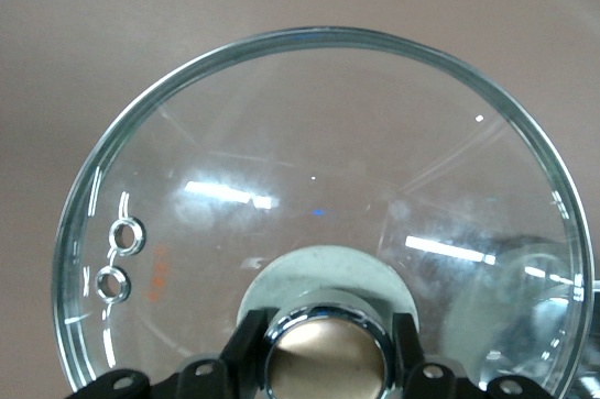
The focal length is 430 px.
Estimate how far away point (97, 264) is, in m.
0.190
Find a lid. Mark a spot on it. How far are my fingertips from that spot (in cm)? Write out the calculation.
Where the fingertips would meet: at (328, 349), depth ≈ 16.4 cm
Lid: at (189, 206), depth ≈ 18.6 cm
Ahead = object depth − fingertip depth = 18.6 − 16.4 = 2.2 cm
Right of the fingertips ≈ -6.2 cm
Down from the fingertips ≈ -5.4 cm
Distance = √(ahead² + right² + down²) = √(2.2² + (-6.2)² + (-5.4)²) = 8.5 cm
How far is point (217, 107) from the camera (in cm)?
18.6
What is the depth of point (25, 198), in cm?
50.8
